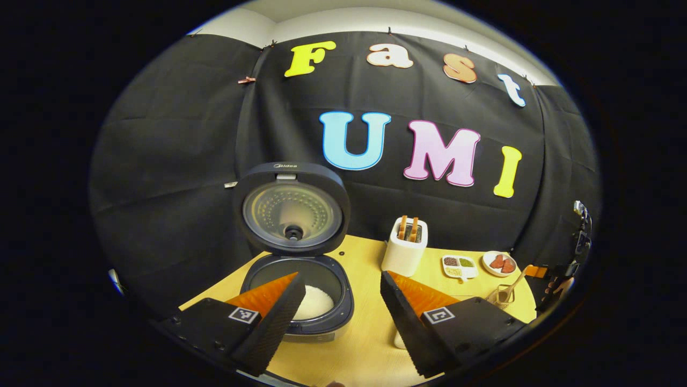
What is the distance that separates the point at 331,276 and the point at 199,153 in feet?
2.696

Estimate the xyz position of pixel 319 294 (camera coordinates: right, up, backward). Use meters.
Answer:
(-0.061, -0.281, -0.364)

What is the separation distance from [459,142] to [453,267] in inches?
23.25

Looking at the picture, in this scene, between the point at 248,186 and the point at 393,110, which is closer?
the point at 248,186

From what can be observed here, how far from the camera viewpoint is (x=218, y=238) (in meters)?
0.724

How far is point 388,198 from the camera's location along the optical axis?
72.9 centimetres

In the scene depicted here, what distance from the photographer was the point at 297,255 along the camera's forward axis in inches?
14.90

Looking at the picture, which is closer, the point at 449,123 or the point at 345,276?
the point at 345,276

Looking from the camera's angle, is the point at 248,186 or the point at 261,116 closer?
the point at 248,186

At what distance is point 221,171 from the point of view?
0.726 meters

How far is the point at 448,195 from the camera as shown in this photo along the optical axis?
0.657m

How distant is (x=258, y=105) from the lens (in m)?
0.751

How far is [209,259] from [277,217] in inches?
29.55

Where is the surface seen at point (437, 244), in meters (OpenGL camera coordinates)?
(0.454, -0.260, -0.705)

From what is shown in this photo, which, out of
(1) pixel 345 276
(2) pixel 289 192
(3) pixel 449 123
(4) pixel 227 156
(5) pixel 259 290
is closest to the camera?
(5) pixel 259 290

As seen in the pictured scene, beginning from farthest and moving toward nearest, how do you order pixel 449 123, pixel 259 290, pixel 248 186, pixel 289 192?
pixel 449 123, pixel 289 192, pixel 248 186, pixel 259 290

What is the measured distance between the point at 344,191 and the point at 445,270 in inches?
21.11

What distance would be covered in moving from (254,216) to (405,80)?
2.791 feet

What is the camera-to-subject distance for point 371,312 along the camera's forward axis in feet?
1.172

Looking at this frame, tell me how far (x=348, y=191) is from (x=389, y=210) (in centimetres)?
20.9

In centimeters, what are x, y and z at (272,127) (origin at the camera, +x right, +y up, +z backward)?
(-36.1, 40.2, -76.5)

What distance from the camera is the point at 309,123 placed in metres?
0.743

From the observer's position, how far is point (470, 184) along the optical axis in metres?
0.615
